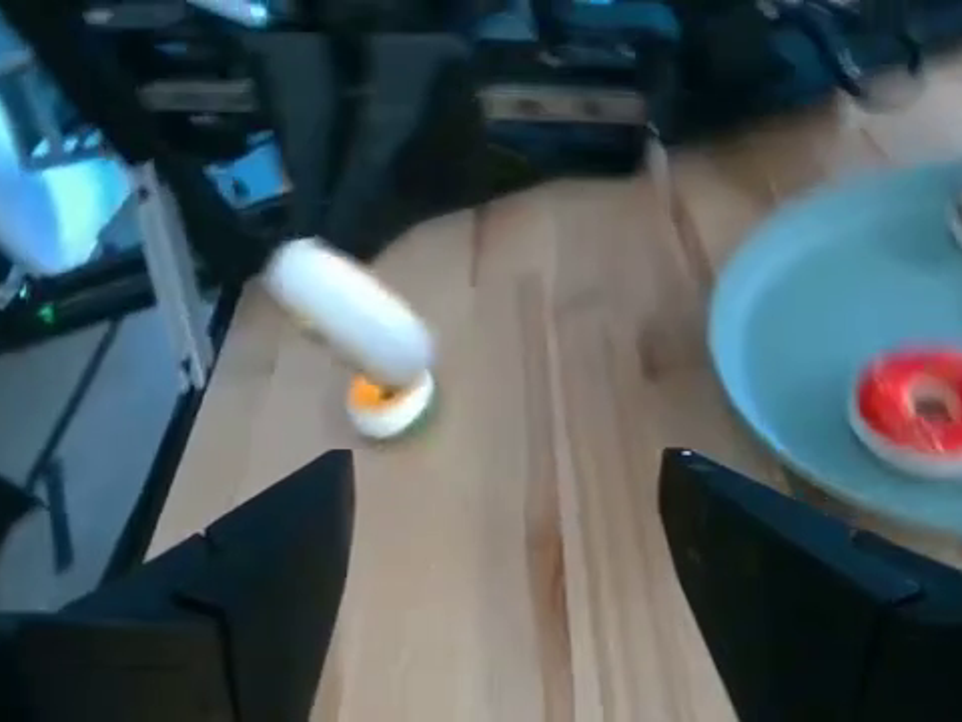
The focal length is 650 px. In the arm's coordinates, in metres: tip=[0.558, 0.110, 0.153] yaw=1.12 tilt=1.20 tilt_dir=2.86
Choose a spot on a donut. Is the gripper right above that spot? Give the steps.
Donut: pixel (934, 414)
Spot straight below the gripper: below the image
Offset right in the image ≈ 0.110 m
Offset up in the image ≈ 0.080 m
Image right, in the arm's axes = (cos(yaw), sin(yaw)) = (cos(1.12), sin(1.12)) = (0.436, 0.900)
Image up, in the arm's axes = (-sin(yaw), cos(yaw)) = (-0.900, 0.436)
Move = offset right * image right + offset up * image up = 0.110 * (0.436, 0.900) + 0.080 * (-0.900, 0.436) = (-0.024, 0.134) m
Goal = tip + move = (0.558, 0.110) + (-0.024, 0.134) = (0.534, 0.244) m
Length of the move = sqrt((-0.024)^2 + 0.134^2) = 0.136 m
Lined up (within 0.02 m)? 0.136 >= 0.02, so no
